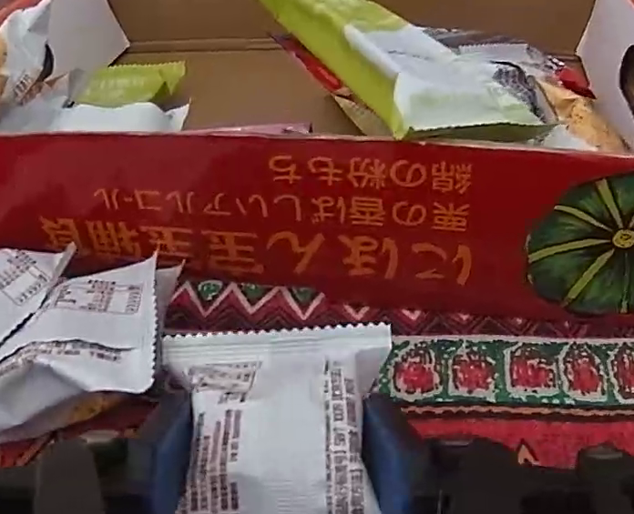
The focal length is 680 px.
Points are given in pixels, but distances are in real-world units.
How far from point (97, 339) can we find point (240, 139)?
7.0 centimetres

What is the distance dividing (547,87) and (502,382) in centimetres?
11.1

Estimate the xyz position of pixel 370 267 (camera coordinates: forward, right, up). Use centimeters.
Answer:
(21.9, 1.7, -0.4)

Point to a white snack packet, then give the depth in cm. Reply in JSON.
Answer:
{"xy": [269, 403], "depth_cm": 13.5}

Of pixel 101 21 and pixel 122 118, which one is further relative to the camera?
pixel 101 21

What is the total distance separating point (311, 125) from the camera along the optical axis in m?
0.330

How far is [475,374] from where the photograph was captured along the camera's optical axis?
208 mm

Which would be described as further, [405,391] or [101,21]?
[101,21]

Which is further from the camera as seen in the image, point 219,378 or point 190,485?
point 219,378

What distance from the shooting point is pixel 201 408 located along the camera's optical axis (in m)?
0.135

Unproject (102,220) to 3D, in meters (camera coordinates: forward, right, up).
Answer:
(0.226, -0.074, 0.012)

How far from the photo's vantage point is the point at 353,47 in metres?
0.220

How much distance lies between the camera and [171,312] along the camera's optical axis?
23.8 cm

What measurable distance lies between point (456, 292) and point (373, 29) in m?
0.094

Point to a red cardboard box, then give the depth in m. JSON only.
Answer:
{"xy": [278, 221], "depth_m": 0.211}

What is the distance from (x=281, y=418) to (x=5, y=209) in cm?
15.5

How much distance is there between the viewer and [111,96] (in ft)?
1.093

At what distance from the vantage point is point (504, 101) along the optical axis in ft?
0.653

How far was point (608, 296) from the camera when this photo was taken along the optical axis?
20.7 centimetres
